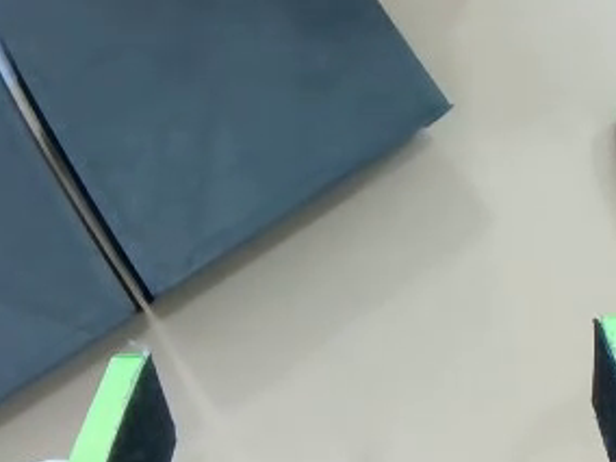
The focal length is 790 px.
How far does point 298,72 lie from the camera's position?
0.466 meters

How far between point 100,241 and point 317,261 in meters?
0.138

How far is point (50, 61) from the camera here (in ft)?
1.440

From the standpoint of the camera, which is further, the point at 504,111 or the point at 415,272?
the point at 504,111

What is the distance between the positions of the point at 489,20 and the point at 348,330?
0.265 meters

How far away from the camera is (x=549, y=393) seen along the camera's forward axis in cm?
47.6

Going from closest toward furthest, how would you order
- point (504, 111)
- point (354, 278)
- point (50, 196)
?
point (50, 196), point (354, 278), point (504, 111)

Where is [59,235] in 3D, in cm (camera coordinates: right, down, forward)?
(-13.8, 0.5, 42.6)

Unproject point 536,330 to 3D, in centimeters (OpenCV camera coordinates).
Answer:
(14.6, 6.6, 49.1)

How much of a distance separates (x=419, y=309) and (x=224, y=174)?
0.496 ft

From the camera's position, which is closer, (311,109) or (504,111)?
(311,109)

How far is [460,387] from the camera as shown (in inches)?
18.80

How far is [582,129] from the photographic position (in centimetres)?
54.5

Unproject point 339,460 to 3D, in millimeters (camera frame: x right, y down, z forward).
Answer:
(17, 138, 461)

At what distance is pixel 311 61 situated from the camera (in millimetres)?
468

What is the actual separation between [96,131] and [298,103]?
4.72 inches

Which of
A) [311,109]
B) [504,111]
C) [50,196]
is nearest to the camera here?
[50,196]

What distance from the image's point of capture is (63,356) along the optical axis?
416mm

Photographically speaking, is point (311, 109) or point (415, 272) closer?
point (311, 109)

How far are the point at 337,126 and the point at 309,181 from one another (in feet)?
0.124

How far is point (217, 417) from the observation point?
468mm

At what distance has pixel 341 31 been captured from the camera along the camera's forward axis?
47.5 cm

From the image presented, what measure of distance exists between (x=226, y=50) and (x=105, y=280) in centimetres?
15.3
